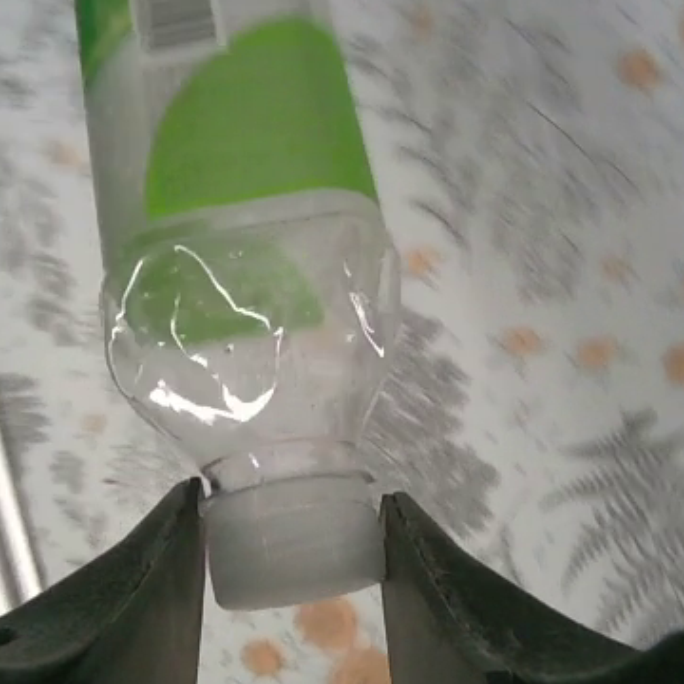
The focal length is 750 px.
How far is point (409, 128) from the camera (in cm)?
35.0
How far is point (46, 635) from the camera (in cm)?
7.5
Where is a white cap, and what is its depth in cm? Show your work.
Pixel: (287, 542)
Endpoints: (281, 482), (305, 601)
Apparent size = √((305 - 281)² + (601 - 482)²) = 121 px
Actual size ≈ 2.1 cm
Distance from the camera = focal length × actual size / apparent size = 750 × 2.1 / 121 = 13.0 cm
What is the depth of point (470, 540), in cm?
36.8
